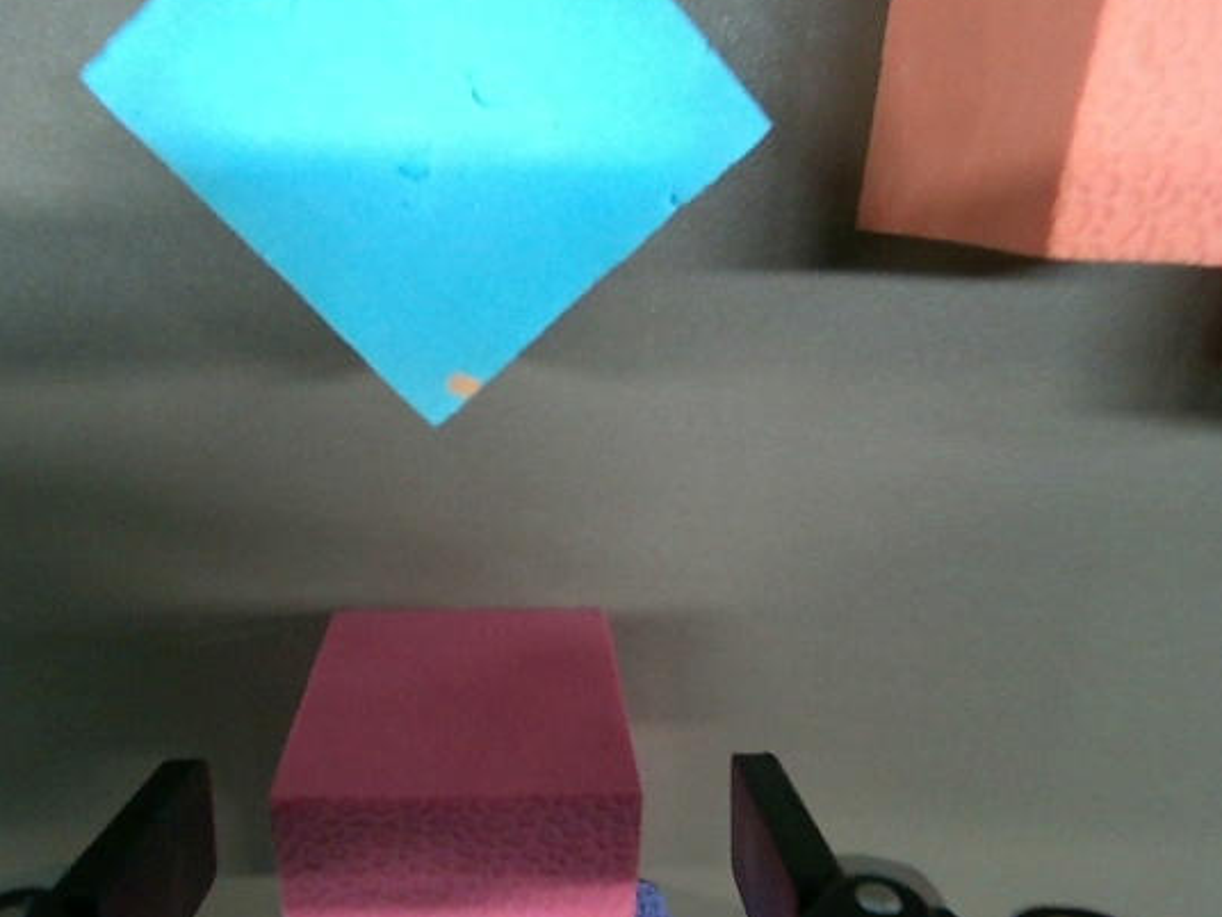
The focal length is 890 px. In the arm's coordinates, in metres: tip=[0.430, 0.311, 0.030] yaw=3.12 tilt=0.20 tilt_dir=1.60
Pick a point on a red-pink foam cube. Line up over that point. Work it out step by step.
Red-pink foam cube: pixel (459, 799)
Where the gripper would land: (473, 765)
Error right in the image ≈ 0.000 m
Error up in the image ≈ 0.013 m (measured in the arm's xy plane; from this camera angle, the point appears below the landing spot)
Image right, in the arm's axes = (cos(yaw), sin(yaw)) = (cos(3.12), sin(3.12)) = (-1.000, 0.022)
Image up, in the arm's axes = (-sin(yaw), cos(yaw)) = (-0.022, -1.000)
Move = error right × image right + error up × image up = 0.000 × (-1.000, 0.022) + 0.013 × (-0.022, -1.000) = (0.000, -0.013) m
New position = tip + move = (0.430, 0.311) + (0.000, -0.013) = (0.430, 0.298) m
Length of the move = √(0.000² + (-0.013)²) = 0.013 m
Already lined up (within 0.02 m)? 0.013 < 0.02, so yes
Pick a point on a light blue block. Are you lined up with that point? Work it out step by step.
Light blue block: pixel (438, 99)
Where the gripper would land: (473, 765)
Error right in the image ≈ 0.001 m
Error up in the image ≈ 0.114 m
Image right, in the arm's axes = (cos(yaw), sin(yaw)) = (cos(3.12), sin(3.12)) = (-1.000, 0.022)
Image up, in the arm's axes = (-sin(yaw), cos(yaw)) = (-0.022, -1.000)
Move = error right × image right + error up × image up = 0.001 × (-1.000, 0.022) + 0.114 × (-0.022, -1.000) = (-0.004, -0.114) m
New position = tip + move = (0.430, 0.311) + (-0.004, -0.114) = (0.426, 0.197) m
Length of the move = √((-0.004)² + (-0.114)²) = 0.114 m
Lined up (within 0.02 m)? 0.114 ≥ 0.02, so no
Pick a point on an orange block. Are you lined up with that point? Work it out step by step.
Orange block: pixel (1065, 99)
Where the gripper would land: (473, 765)
Error right in the image ≈ 0.078 m
Error up in the image ≈ 0.114 m
Image right, in the arm's axes = (cos(yaw), sin(yaw)) = (cos(3.12), sin(3.12)) = (-1.000, 0.022)
Image up, in the arm's axes = (-sin(yaw), cos(yaw)) = (-0.022, -1.000)
Move = error right × image right + error up × image up = 0.078 × (-1.000, 0.022) + 0.114 × (-0.022, -1.000) = (-0.081, -0.112) m
New position = tip + move = (0.430, 0.311) + (-0.081, -0.112) = (0.349, 0.199) m
Length of the move = √((-0.081)² + (-0.112)²) = 0.138 m
Lined up (within 0.02 m)? 0.138 ≥ 0.02, so no
